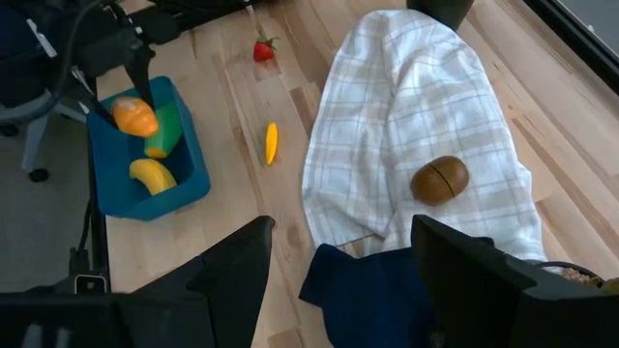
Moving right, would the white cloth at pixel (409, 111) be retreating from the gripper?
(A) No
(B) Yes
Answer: B
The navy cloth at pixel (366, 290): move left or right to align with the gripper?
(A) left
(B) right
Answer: A
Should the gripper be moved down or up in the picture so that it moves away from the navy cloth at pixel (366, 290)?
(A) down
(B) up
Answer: B
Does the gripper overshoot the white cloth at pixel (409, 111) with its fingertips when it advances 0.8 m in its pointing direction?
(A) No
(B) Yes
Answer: B
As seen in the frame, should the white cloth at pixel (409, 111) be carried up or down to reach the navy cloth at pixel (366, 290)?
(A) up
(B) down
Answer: B
